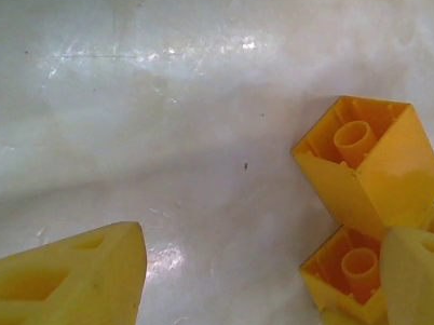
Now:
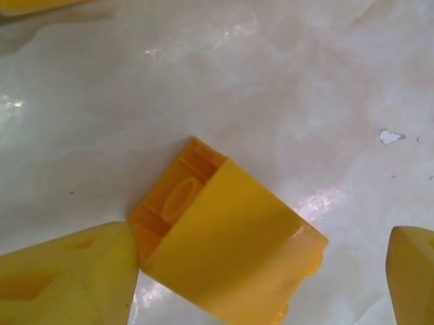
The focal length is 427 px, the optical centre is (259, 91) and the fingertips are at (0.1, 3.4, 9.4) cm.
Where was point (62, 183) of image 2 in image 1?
[258, 104]
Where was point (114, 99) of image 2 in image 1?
[303, 48]
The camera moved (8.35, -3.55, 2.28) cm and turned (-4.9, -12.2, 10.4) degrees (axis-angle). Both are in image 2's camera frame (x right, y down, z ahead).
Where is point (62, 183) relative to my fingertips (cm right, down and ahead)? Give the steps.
Same point in image 1: (258, 104)
Lens distortion: small
With the camera's turn undone = (258, 104) rotated by (4.9, 12.2, -10.4) degrees = (349, 59)
Disparity in x = 349 - 62 = 287 px
Pixels from centre = 349 - 259 = 90 px
Depth = (focal length * move right - pixels from centre * move ahead) / disparity = (427 * 8.35 - 90 * 2.28) / 287 = (3565.45 - 205.2) / 287 = 3360.25 / 287 = 11.7 cm
Right of the camera = (x - centre x) * depth / focal length = (62 - 259) * 11.7 / 427 = -5.4 cm
Down from the camera = (y - centre y) * depth / focal length = (183 - 91) * 11.7 / 427 = 2.5 cm
Offset = (right, down, depth) - fingertips = (-5.4, 2.5, 11.7) - (0.1, 3.4, 9.4) = (-5.5, -0.9, 2.3) cm
Between the fingers? no
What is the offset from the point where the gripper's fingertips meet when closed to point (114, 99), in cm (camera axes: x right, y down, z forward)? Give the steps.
Same point in image 1: (303, 48)
Lens distortion: small
With the camera's turn undone = (303, 48) rotated by (4.9, 12.2, -10.4) degrees = (387, -8)
Disparity in x = 387 - 114 = 273 px
Pixels from centre = 387 - 259 = 128 px
Depth = (focal length * move right - pixels from centre * move ahead) / disparity = (427 * 8.35 - 128 * 2.28) / 273 = (3565.45 - 291.84) / 273 = 3273.61 / 273 = 12.0 cm
Right of the camera = (x - centre x) * depth / focal length = (114 - 259) * 12.0 / 427 = -4.1 cm
Down from the camera = (y - centre y) * depth / focal length = (99 - 91) * 12.0 / 427 = 0.2 cm
Offset = (right, down, depth) - fingertips = (-4.1, 0.2, 12.0) - (0.1, 3.4, 9.4) = (-4.2, -3.2, 2.6) cm
Between the fingers? no
